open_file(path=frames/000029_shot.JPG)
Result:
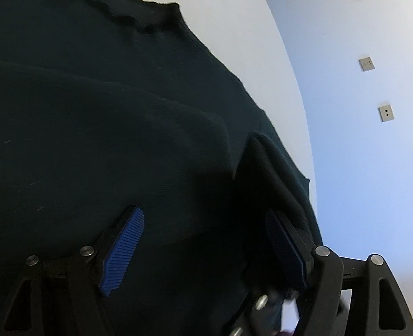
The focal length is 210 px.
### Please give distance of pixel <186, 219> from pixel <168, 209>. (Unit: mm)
19 millimeters.

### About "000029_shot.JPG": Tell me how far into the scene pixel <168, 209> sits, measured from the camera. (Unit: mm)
140 millimeters.

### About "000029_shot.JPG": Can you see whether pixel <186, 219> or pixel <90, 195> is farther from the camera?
Pixel <186, 219>.

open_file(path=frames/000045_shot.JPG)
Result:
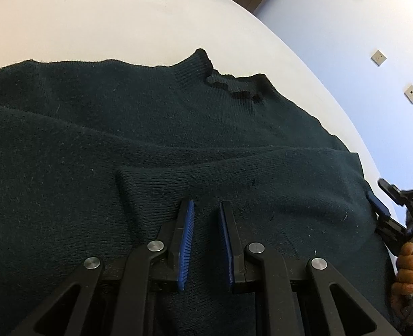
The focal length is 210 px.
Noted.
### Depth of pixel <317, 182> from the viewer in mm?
197 millimeters.

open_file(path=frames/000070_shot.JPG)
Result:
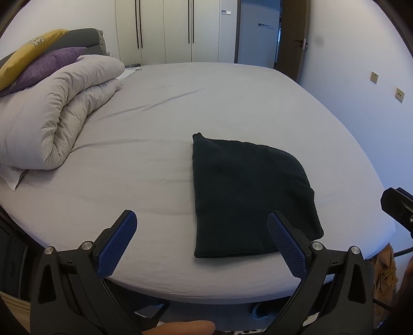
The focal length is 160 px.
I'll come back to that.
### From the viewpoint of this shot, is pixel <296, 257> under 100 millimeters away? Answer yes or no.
Yes.

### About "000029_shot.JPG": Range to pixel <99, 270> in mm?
63 millimeters.

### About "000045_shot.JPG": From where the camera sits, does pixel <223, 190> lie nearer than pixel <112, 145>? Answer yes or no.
No.

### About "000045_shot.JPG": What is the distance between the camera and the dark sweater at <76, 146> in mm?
106 millimeters.

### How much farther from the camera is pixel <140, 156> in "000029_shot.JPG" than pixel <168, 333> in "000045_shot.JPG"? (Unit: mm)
43 millimeters.

